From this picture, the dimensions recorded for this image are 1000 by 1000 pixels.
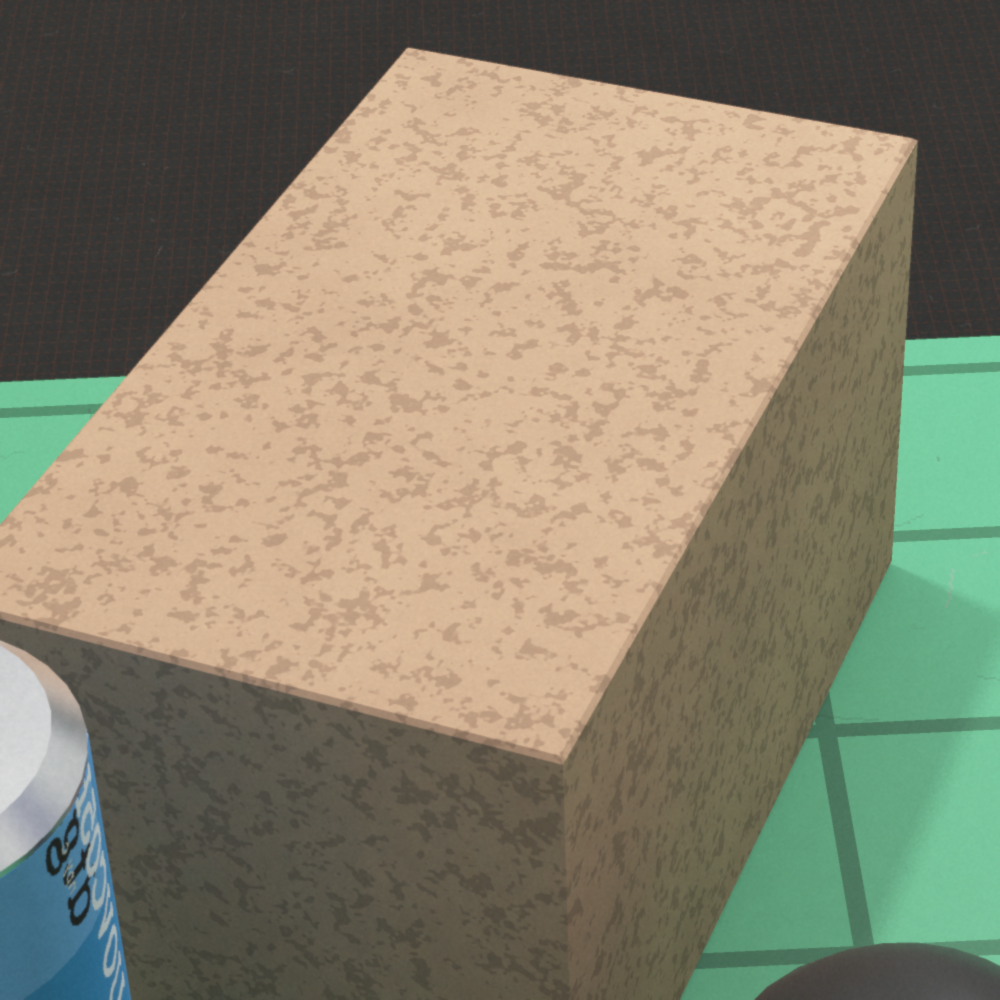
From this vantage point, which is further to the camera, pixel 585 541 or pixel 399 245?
pixel 399 245

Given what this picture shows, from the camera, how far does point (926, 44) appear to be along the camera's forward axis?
6.911 feet

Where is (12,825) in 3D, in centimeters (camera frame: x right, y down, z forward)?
(-5.9, 3.9, 36.0)

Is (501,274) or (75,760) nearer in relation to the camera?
(75,760)

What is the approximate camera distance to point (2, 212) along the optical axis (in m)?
1.974

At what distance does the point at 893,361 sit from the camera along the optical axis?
1.839 ft

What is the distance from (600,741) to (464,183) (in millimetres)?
138

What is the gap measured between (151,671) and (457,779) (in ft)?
0.160

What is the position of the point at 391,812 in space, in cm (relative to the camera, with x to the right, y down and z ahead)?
(-1.6, 4.5, 43.4)

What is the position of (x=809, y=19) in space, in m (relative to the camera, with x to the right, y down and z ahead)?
(0.222, -0.344, 2.140)

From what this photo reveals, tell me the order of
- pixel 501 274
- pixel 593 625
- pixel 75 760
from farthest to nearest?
pixel 501 274
pixel 593 625
pixel 75 760

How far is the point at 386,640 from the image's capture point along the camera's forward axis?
43.5 cm

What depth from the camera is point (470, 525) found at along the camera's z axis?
0.455 metres

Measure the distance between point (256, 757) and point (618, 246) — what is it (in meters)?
0.124

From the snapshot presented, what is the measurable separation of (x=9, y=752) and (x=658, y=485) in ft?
0.427

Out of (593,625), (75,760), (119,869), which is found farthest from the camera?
(119,869)

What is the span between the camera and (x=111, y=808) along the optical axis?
45.9 centimetres

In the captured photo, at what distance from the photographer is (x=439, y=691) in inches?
16.76

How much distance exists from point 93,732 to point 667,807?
0.092 m

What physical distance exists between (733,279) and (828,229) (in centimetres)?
2.3

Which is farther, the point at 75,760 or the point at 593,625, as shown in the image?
the point at 593,625

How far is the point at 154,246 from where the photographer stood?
6.352 ft

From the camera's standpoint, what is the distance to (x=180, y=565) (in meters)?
0.450
